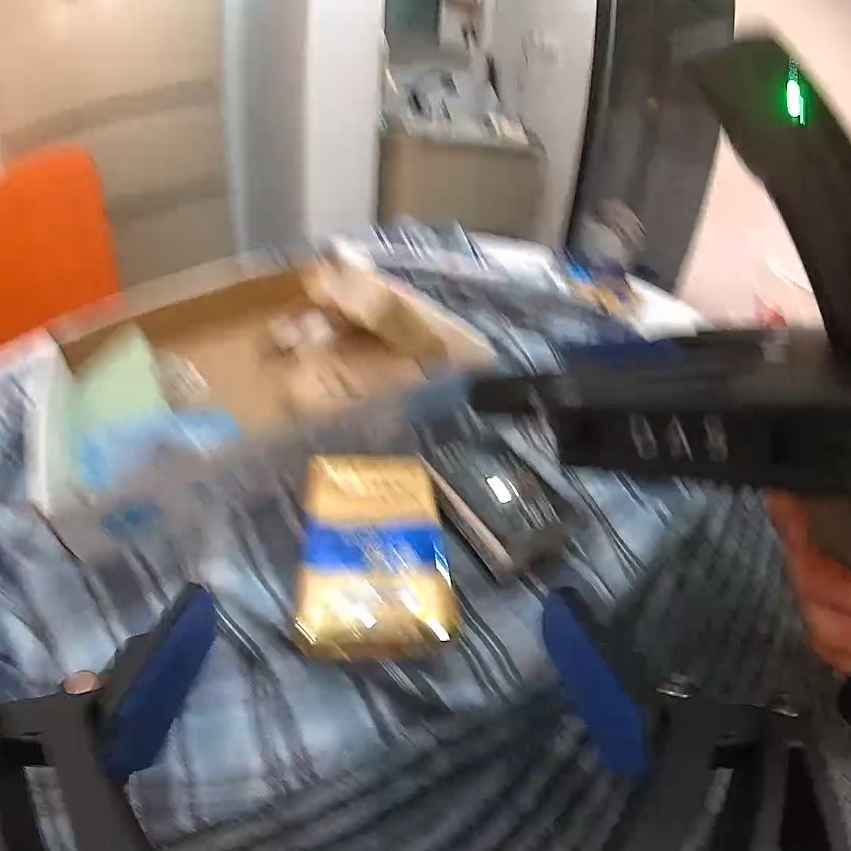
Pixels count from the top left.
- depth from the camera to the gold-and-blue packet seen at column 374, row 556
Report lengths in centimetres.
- 16.9cm
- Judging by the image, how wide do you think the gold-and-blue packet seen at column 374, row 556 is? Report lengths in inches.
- 2.2in
